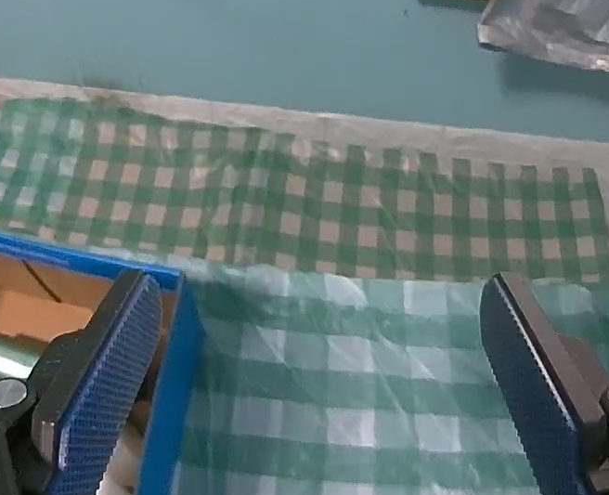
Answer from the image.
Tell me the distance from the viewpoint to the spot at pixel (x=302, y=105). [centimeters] About 90.9 centimeters
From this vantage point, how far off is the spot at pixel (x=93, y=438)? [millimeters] About 86 millimeters
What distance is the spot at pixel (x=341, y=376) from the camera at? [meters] About 0.437 meters
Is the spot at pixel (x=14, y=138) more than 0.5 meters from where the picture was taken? Yes
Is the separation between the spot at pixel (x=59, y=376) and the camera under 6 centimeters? No
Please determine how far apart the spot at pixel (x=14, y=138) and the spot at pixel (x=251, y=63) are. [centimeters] About 47.0 centimeters
